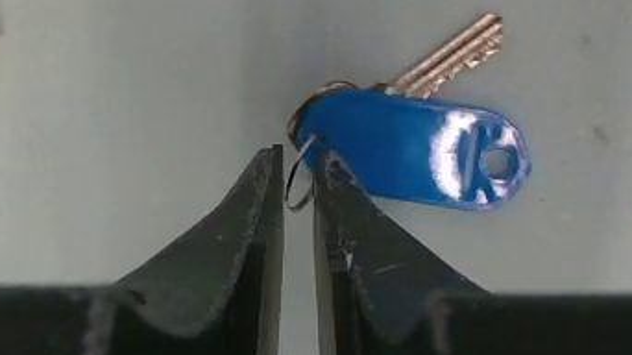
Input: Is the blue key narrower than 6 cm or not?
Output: yes
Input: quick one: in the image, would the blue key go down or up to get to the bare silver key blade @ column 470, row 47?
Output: up
